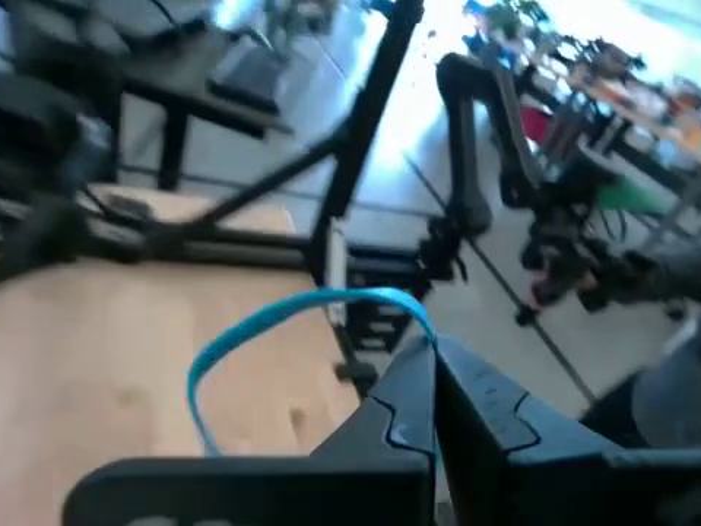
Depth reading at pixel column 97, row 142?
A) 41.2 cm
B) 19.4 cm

A

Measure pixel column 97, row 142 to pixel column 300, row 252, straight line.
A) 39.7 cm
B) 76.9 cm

A

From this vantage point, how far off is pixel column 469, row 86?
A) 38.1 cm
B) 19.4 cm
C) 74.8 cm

C

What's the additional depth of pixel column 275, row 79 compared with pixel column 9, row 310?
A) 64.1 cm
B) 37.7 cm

A

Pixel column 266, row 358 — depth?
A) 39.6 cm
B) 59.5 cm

B

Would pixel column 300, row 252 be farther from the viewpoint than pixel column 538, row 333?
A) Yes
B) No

B

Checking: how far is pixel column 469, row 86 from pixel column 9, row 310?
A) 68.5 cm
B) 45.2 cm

A

